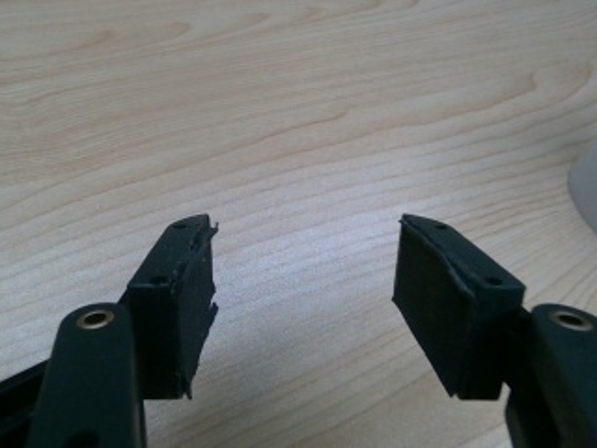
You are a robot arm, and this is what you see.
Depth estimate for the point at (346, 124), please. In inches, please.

7.8

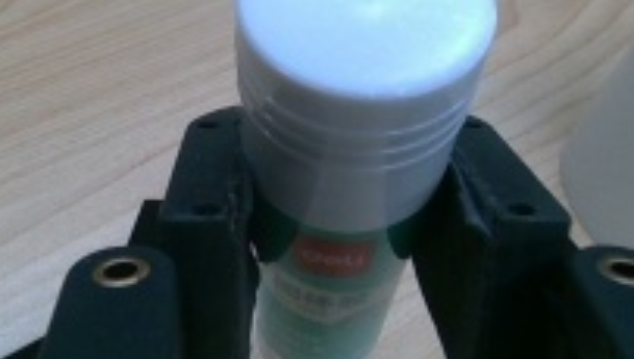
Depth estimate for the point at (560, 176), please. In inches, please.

9.5

